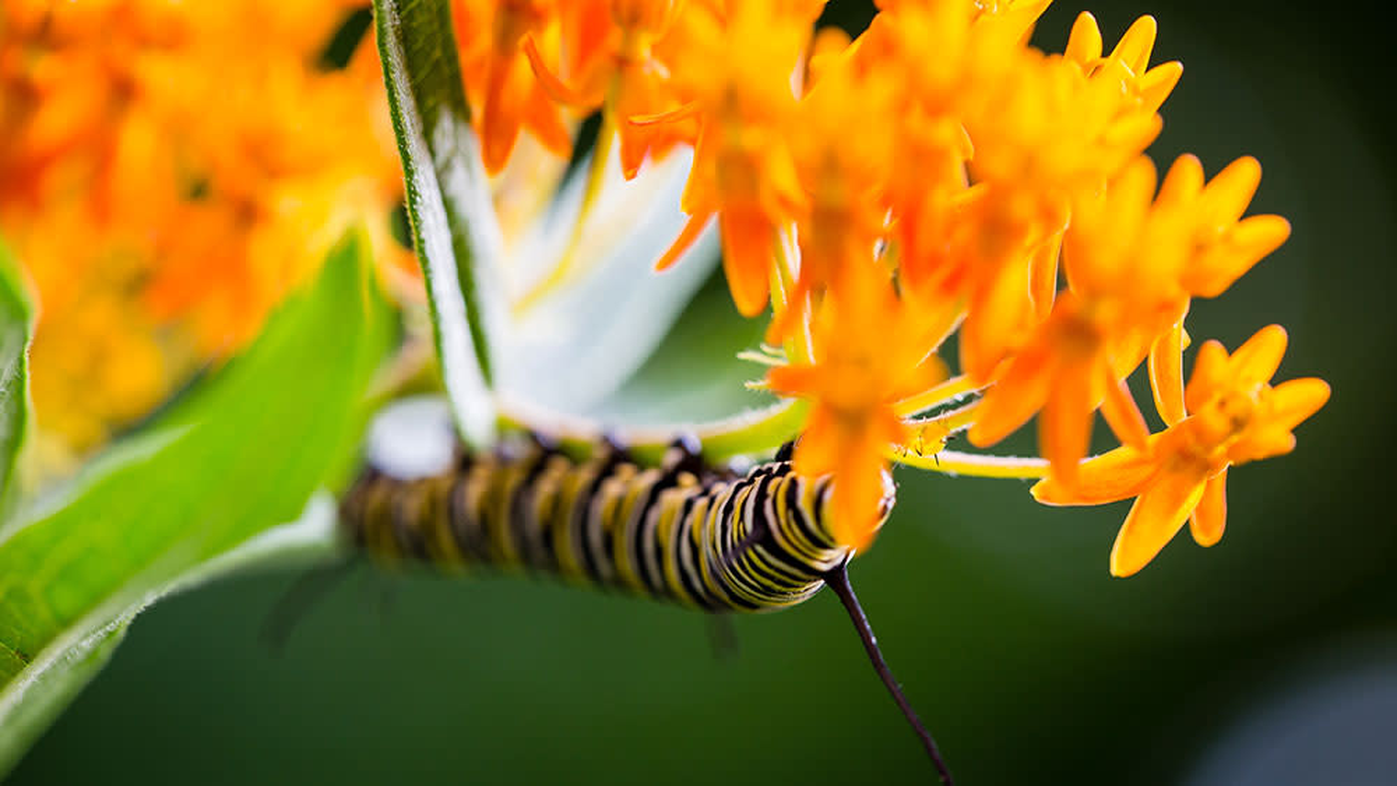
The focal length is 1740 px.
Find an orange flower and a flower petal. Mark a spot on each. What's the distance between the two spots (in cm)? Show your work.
Orange flower: at (1126, 302), depth ≈ 7.7 cm
Flower petal: at (1101, 479), depth ≈ 8.4 cm
Offset in the image plane ≈ 0.8 cm
Depth offset = 8.4 - 7.7 = 0.7 cm
Total distance = sqrt(offset in the image plane^2 + depth offset^2) = sqrt(0.8^2 + 0.7^2) = 1.1 cm
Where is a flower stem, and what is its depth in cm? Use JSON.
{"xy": [974, 464], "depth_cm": 8.5}
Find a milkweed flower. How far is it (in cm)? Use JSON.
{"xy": [1197, 451], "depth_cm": 8.4}
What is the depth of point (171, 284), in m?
0.124
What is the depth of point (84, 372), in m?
0.127
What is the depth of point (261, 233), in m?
0.122
